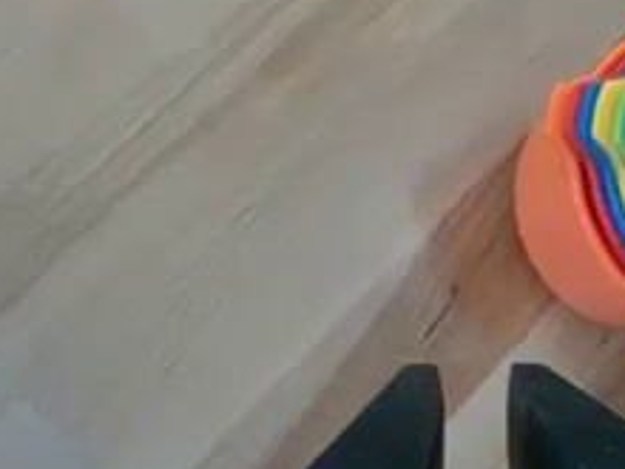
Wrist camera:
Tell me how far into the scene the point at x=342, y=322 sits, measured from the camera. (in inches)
Estimated at 10.5 in.
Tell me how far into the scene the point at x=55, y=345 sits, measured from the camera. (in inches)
Estimated at 9.9 in.
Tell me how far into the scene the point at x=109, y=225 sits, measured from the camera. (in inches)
Estimated at 10.2 in.
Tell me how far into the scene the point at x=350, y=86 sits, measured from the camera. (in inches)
Estimated at 11.0 in.
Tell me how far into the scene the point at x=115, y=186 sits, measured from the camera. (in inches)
Estimated at 10.3 in.
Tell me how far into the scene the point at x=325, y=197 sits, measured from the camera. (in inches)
Estimated at 10.7 in.
